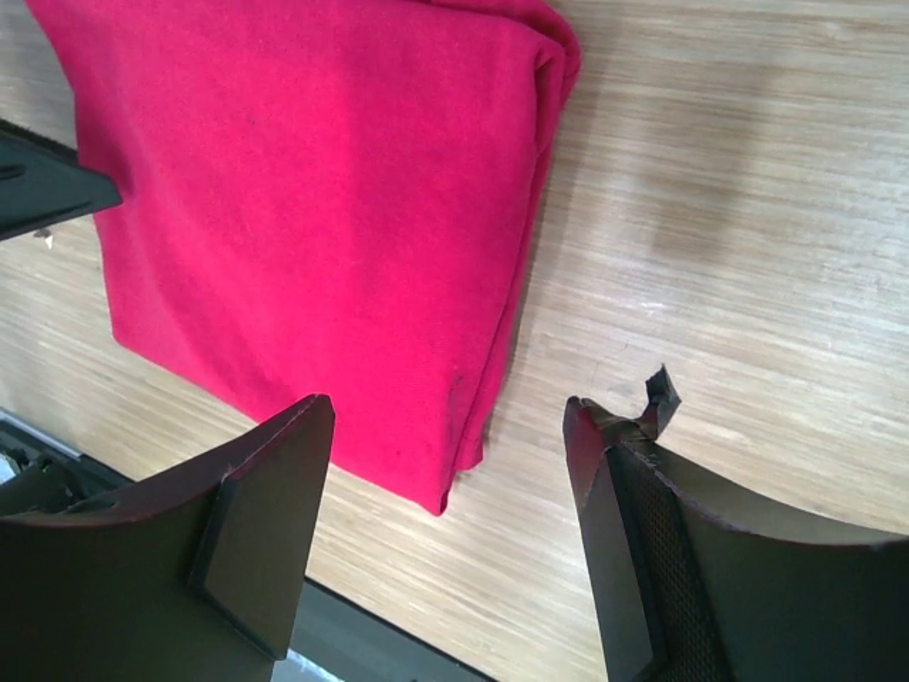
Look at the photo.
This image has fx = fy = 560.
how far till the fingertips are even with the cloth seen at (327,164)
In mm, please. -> around 95 millimetres
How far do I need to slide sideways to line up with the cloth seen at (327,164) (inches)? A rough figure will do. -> 2 inches to the left
